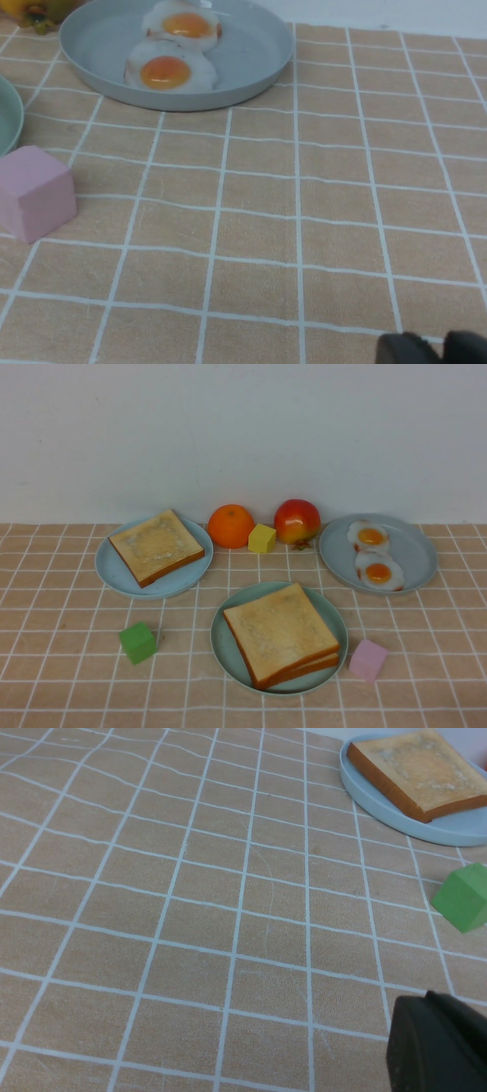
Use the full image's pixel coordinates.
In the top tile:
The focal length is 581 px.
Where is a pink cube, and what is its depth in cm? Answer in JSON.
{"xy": [27, 191], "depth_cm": 29.7}
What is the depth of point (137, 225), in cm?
33.1
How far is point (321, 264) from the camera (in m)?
0.32
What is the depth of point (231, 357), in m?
0.27
